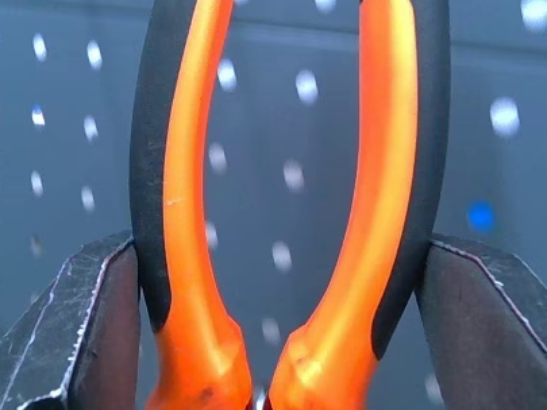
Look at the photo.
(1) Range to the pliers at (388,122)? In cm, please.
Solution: 9 cm
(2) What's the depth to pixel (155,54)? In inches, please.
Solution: 3 in
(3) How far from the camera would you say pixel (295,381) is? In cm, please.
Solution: 9 cm
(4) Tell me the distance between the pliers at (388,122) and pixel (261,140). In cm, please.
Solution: 7 cm
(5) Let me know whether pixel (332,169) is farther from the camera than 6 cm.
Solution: yes
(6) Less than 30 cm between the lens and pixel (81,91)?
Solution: yes
